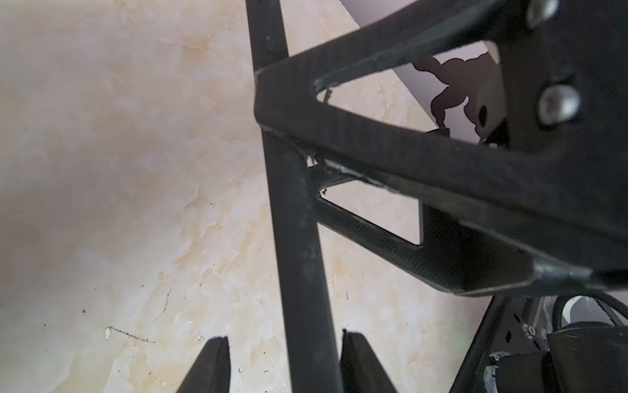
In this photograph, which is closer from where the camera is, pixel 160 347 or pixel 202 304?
pixel 160 347

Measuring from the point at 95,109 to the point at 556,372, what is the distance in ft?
1.53

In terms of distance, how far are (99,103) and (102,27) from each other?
0.09m

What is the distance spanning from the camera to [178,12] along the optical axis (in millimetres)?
390

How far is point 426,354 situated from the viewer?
1.300ft

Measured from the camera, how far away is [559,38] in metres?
0.07

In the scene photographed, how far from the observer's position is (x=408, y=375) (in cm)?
37.4

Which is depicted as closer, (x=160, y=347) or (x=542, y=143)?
(x=542, y=143)

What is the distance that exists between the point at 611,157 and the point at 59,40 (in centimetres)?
39.3

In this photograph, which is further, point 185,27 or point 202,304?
point 185,27

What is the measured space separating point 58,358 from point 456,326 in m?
0.39

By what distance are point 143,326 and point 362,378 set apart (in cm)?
23.2

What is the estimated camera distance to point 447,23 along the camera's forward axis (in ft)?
0.26

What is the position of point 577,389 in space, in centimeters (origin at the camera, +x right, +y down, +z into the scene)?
(21.3, 14.5, 33.4)

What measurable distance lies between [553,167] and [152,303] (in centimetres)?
27.3

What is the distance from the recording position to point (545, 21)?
7.3cm

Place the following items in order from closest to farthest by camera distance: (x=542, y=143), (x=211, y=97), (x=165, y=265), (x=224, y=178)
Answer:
(x=542, y=143)
(x=165, y=265)
(x=224, y=178)
(x=211, y=97)

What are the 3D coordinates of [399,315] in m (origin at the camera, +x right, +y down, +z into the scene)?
(0.086, 0.112, 0.396)

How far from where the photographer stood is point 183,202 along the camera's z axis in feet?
1.02

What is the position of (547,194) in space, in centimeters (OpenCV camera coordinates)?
(3.8, -0.1, 6.3)

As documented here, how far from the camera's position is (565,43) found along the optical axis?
0.07m

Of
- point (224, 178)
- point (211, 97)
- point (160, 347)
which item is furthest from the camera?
point (211, 97)

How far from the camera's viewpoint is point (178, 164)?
1.052 ft
